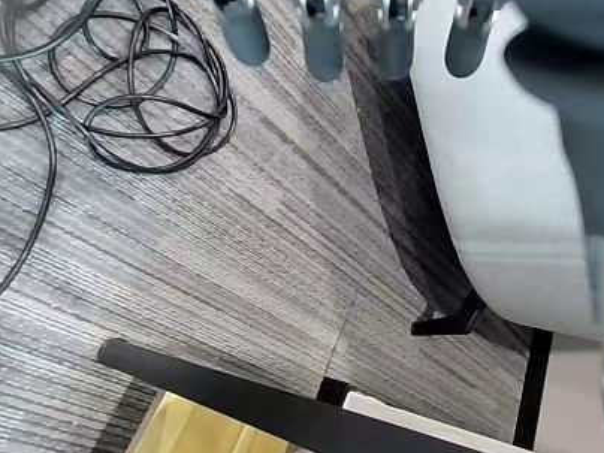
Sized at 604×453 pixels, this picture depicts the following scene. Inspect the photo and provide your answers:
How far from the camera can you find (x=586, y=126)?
61 mm

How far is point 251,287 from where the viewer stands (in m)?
0.60

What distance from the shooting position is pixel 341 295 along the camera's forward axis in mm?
702

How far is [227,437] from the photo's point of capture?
0.45 meters

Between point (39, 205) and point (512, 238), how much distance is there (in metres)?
0.53

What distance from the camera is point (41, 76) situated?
0.47 metres

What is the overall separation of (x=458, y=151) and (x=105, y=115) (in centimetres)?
40.9

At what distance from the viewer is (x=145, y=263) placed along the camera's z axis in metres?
0.53

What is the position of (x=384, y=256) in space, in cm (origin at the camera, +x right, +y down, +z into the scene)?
(14.0, 5.0, 77.6)

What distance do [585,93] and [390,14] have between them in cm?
10.0

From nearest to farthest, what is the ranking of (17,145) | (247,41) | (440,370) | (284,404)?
(247,41), (284,404), (17,145), (440,370)

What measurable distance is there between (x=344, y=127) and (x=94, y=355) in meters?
0.46

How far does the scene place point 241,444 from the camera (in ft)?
1.49

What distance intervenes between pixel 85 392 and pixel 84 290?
97 mm

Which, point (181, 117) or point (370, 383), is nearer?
point (181, 117)

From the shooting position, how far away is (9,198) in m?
0.46

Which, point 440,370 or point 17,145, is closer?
point 17,145

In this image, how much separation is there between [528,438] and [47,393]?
3.170 feet

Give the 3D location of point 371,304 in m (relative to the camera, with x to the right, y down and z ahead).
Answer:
(0.112, 0.126, 0.744)

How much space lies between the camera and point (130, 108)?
52.3cm

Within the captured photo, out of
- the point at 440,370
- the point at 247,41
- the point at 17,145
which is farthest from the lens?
the point at 440,370

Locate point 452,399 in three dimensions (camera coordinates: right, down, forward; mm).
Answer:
(290, 336, 874)
